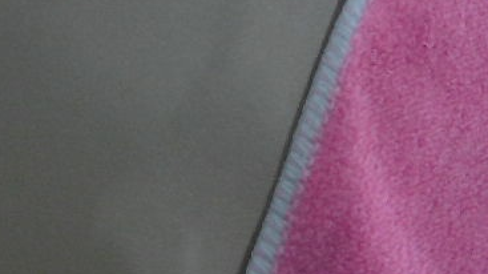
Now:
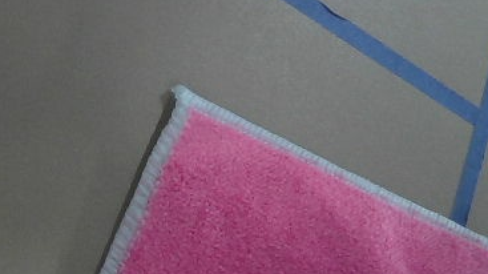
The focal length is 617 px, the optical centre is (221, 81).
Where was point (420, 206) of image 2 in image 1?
out of view
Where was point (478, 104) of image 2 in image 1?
out of view
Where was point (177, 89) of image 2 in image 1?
out of view
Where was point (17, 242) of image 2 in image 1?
out of view
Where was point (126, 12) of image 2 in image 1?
out of view
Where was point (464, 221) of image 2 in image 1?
out of view
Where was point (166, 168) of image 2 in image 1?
out of view
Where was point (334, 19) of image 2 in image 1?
out of view
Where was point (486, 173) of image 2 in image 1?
out of view
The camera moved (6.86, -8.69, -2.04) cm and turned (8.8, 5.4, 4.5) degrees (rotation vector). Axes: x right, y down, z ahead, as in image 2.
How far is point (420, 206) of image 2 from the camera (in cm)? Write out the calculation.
Match in image 1: out of view, so can't triangulate
Depth by eye ≈ 27.5 cm
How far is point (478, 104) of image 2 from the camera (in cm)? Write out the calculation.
Match in image 1: out of view, so can't triangulate
Depth by eye ≈ 30.4 cm
